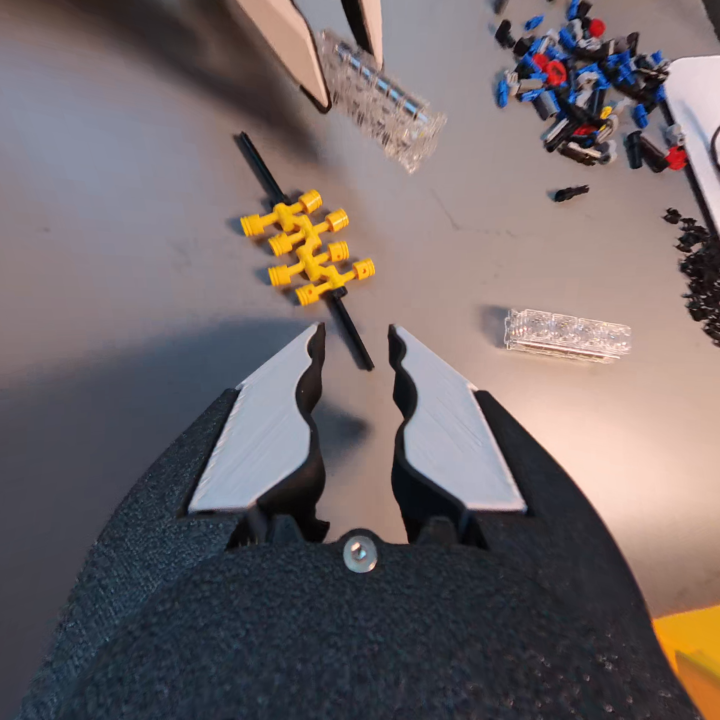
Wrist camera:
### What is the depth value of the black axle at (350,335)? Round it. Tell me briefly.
Somewhere near 16 centimeters.

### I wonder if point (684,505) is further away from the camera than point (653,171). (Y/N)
N

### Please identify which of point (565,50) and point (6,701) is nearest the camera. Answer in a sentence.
That would be point (6,701).

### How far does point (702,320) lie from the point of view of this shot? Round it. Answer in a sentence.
It's about 20 centimeters away.

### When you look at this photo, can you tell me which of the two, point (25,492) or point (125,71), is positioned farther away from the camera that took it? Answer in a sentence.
The more distant is point (125,71).

